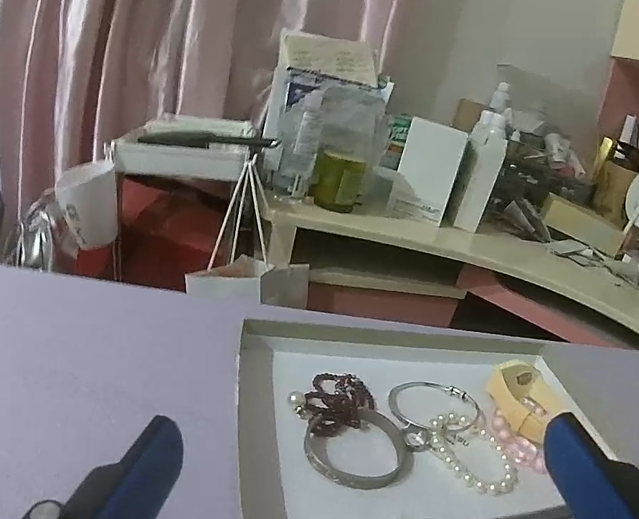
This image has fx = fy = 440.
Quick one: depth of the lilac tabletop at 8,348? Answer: 28.4 centimetres
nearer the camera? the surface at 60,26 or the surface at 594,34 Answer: the surface at 60,26
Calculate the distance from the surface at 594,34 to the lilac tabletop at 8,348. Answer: 146.0 centimetres
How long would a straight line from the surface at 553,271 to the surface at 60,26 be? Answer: 116.8 centimetres
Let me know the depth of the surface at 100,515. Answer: 6.5 centimetres
